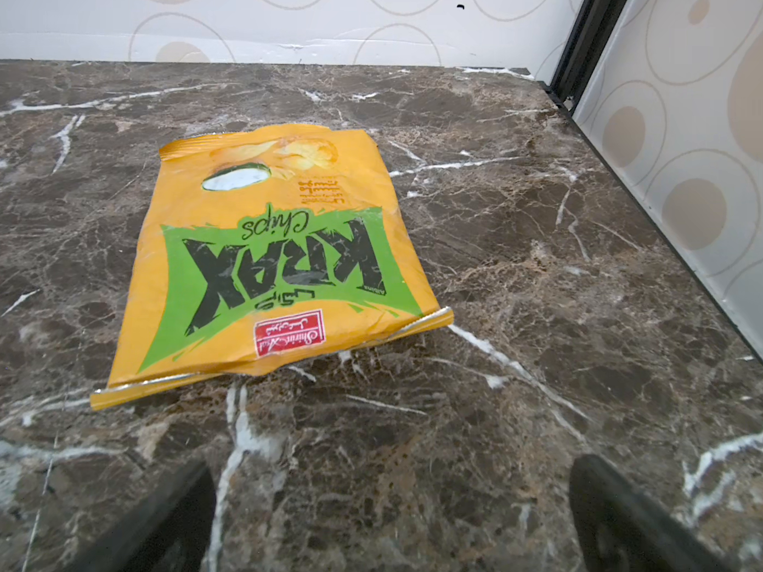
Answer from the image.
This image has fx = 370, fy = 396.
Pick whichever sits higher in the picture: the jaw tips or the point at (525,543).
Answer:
the jaw tips
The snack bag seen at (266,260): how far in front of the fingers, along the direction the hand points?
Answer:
4.6 in
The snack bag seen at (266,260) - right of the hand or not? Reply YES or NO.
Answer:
NO
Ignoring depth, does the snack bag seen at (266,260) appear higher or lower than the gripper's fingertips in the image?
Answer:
higher
